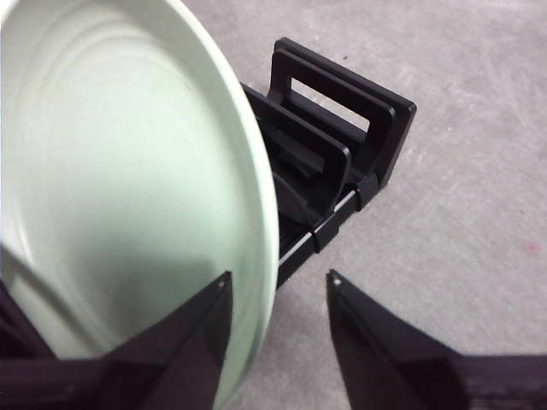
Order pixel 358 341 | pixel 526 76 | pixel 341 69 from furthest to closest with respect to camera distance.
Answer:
1. pixel 526 76
2. pixel 341 69
3. pixel 358 341

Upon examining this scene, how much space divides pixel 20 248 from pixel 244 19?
391 mm

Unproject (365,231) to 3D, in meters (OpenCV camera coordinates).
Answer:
(0.064, 0.020, 0.292)

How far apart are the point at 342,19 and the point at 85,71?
1.277 ft

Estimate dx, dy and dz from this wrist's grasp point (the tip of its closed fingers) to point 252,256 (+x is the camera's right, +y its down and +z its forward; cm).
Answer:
(-1.0, -0.9, 0.3)

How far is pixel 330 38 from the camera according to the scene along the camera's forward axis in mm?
457

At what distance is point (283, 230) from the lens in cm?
27.4

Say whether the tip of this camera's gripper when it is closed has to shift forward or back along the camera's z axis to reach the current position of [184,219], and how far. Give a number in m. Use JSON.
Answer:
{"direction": "forward", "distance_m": 0.033}

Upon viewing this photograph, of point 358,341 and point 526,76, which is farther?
point 526,76

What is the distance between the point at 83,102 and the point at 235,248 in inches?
4.06

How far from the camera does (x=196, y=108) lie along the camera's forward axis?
0.156m

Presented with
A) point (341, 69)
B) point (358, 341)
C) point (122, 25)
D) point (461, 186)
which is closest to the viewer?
point (358, 341)

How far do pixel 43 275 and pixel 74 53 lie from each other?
107mm

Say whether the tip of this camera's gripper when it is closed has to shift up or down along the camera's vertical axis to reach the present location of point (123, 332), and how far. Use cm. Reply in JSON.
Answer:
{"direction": "down", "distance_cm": 3.3}

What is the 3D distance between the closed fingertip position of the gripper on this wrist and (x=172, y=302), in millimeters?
63

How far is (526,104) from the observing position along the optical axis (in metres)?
0.389

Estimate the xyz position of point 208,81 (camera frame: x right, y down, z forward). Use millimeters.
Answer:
(-26, -45, 141)

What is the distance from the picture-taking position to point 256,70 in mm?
416

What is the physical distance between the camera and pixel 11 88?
18.7 cm

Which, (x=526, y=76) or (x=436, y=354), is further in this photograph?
(x=526, y=76)

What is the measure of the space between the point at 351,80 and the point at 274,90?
0.077m

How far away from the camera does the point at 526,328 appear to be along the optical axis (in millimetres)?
248

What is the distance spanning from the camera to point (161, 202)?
6.71 inches

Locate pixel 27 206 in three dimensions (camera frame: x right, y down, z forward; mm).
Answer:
(-128, 0, 198)

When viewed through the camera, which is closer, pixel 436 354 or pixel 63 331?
pixel 436 354

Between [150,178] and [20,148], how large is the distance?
0.079 metres

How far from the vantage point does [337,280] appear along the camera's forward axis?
0.398 ft
